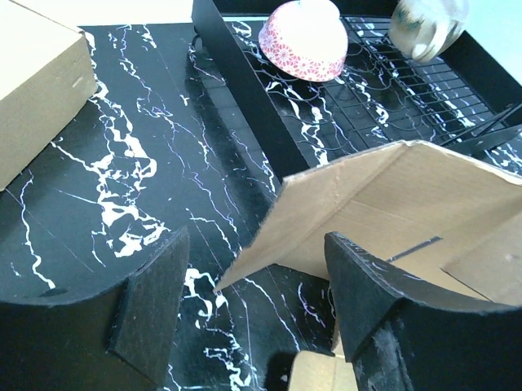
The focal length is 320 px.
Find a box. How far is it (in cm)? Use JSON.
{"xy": [46, 68], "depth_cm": 23.9}
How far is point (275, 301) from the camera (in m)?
0.26
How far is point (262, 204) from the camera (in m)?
0.30
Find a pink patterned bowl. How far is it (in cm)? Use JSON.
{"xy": [303, 37], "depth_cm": 35.7}
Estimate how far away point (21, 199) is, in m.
0.24
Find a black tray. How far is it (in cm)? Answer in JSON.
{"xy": [388, 98], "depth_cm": 45.8}
